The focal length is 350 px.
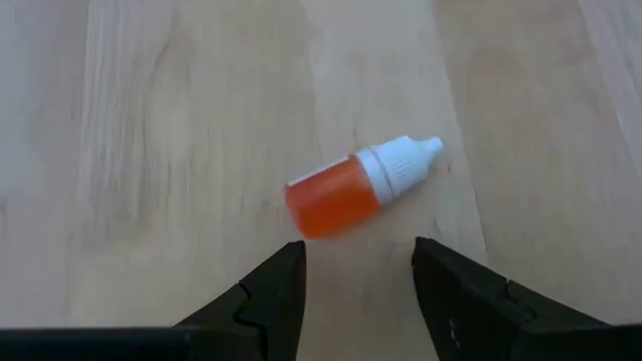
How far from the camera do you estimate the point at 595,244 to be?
0.334ft

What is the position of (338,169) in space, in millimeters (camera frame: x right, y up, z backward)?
(5, 3, -105)

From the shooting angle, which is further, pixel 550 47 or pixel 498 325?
pixel 550 47

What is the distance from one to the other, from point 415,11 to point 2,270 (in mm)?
174

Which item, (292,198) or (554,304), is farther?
(292,198)

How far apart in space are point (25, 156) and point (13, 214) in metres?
0.022

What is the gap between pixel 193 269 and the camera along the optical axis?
4.53 inches

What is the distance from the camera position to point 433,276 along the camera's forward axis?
0.288 ft

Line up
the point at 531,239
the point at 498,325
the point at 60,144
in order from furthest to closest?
1. the point at 60,144
2. the point at 531,239
3. the point at 498,325

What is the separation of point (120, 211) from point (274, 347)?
8.6 centimetres

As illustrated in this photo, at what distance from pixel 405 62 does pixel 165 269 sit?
10.8 centimetres

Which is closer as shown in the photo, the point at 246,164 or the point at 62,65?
the point at 246,164

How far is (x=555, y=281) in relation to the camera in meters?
0.102

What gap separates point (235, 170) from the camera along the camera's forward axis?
11.8 cm

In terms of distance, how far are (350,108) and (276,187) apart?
3.5cm

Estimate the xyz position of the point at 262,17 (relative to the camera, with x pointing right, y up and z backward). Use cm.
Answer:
(-2.2, 6.1, -13.2)

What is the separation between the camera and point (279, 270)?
0.081m

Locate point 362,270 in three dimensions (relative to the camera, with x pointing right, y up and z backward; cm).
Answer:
(1.3, -2.8, -10.7)

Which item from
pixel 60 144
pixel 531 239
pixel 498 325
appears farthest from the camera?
pixel 60 144

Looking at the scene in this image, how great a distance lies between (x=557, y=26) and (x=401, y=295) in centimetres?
10.3

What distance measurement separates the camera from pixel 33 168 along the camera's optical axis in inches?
5.18

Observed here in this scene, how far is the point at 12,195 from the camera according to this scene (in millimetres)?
130

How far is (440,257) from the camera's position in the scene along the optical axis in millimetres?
88
